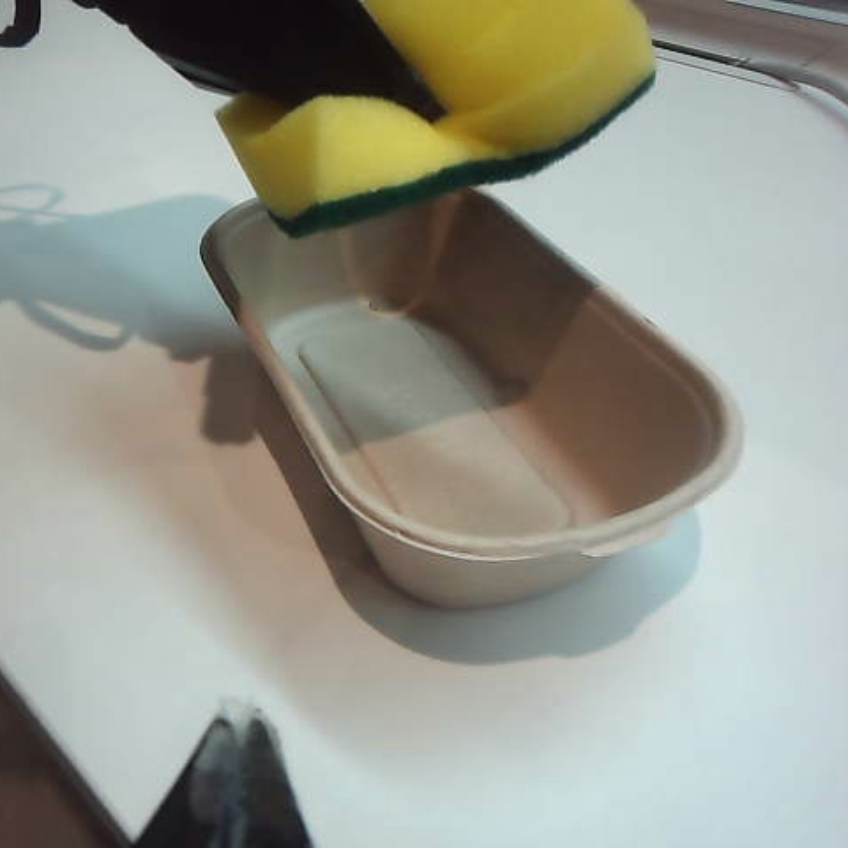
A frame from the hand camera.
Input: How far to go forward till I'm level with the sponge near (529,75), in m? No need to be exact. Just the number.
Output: 0.16
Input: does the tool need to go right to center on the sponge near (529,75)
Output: yes
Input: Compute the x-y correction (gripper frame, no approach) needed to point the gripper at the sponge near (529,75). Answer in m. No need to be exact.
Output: 0.06 right, then 0.05 up
